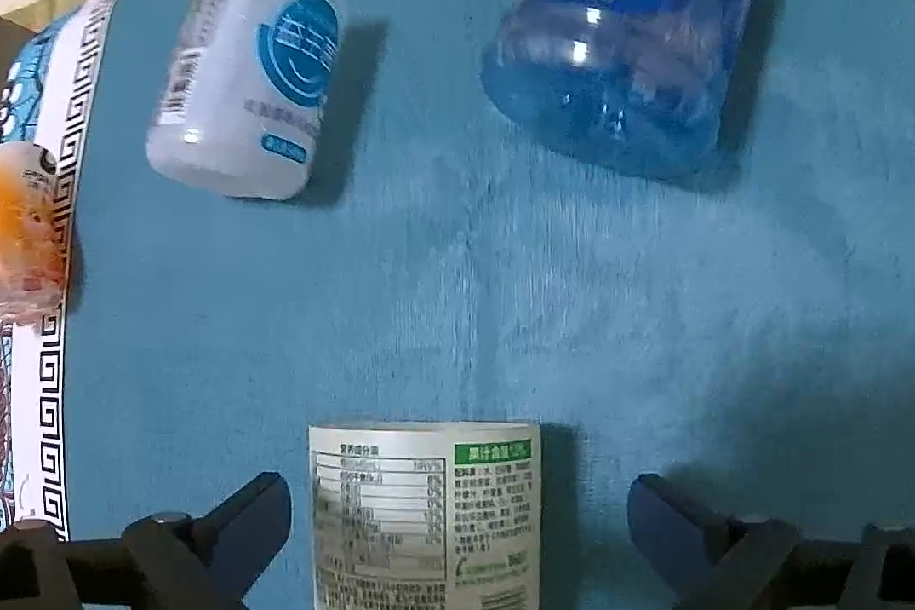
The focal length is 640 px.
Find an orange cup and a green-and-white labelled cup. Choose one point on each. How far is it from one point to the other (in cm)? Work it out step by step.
Orange cup: pixel (12, 236), depth ≈ 24.8 cm
Green-and-white labelled cup: pixel (425, 543), depth ≈ 13.6 cm
Gap in the image plane ≈ 22.5 cm
Depth gap = 24.8 − 13.6 = 11.2 cm
Distance = √(gap in the image plane² + depth gap²) = √(22.5² + 11.2²) = 25.1 cm
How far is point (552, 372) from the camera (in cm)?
18.8
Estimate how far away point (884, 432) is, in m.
0.149
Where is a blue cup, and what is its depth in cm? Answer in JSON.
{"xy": [633, 23], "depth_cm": 12.6}
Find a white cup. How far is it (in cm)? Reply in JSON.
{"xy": [246, 83], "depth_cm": 18.0}
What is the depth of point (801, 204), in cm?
16.2
